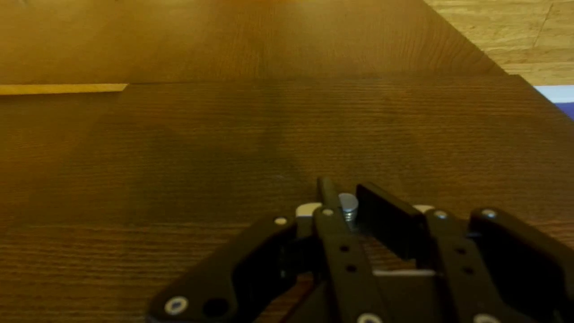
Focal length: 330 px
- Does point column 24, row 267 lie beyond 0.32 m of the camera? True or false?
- false
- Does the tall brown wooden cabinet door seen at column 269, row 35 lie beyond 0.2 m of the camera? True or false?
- true
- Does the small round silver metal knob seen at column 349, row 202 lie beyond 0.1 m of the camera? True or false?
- true
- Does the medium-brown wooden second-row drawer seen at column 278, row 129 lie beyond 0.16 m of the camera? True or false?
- true
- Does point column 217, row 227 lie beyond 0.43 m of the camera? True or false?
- false
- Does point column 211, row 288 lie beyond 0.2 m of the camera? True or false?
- false
